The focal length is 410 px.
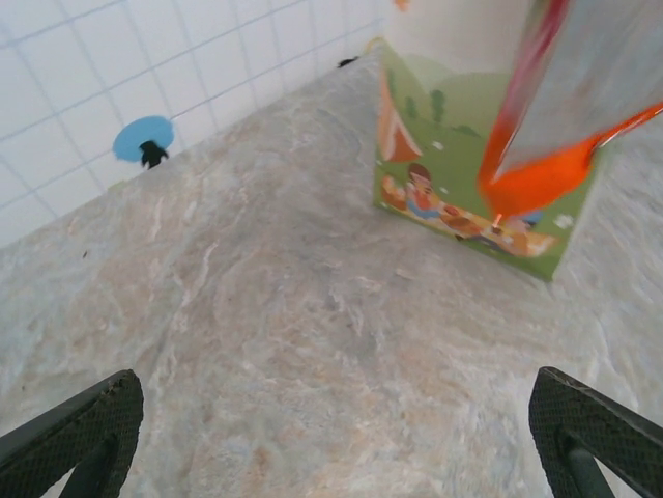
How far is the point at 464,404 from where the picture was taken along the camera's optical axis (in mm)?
326

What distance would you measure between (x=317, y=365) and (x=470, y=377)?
0.429 feet

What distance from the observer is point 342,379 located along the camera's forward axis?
350mm

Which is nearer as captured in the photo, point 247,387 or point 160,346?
point 247,387

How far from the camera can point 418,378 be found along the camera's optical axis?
344mm

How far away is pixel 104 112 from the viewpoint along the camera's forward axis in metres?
0.52

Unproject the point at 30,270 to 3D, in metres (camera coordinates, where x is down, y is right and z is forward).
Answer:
(0.023, -0.353, 0.473)

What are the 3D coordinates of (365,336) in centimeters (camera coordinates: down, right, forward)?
(7.8, 3.2, 37.3)

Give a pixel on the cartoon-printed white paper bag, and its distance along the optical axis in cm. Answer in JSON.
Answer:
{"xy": [445, 125], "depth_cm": 32.4}

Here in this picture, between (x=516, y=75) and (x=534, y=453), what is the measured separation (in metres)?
0.27

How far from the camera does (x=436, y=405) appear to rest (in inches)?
12.90

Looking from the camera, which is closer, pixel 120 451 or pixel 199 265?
pixel 120 451

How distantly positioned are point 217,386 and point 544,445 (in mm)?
316

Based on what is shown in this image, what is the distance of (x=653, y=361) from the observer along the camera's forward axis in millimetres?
331

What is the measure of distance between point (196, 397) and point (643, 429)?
348mm

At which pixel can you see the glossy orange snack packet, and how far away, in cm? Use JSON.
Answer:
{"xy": [530, 180], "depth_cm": 31.0}

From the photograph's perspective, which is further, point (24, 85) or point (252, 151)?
point (252, 151)

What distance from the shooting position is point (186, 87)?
0.58m

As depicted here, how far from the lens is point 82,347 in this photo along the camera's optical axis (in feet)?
1.30
